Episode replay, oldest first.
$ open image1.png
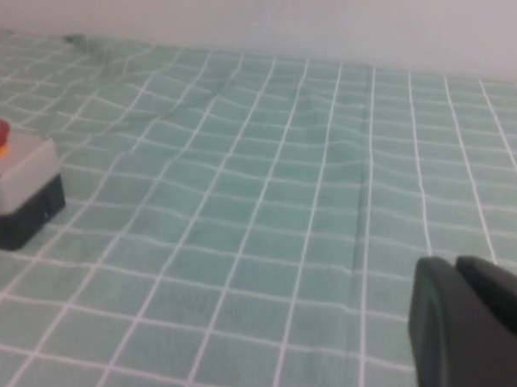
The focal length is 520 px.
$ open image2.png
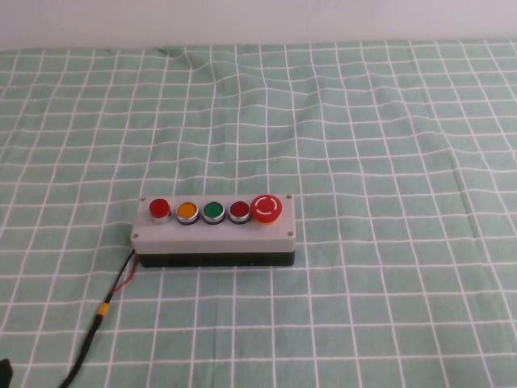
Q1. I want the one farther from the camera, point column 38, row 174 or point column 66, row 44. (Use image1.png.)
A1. point column 66, row 44

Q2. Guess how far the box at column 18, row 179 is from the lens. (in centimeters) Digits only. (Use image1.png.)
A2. 37.9

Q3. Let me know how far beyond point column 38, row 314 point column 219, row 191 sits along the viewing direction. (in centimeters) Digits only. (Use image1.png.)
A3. 13.1

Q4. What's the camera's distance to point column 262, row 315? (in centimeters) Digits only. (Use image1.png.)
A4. 34.5

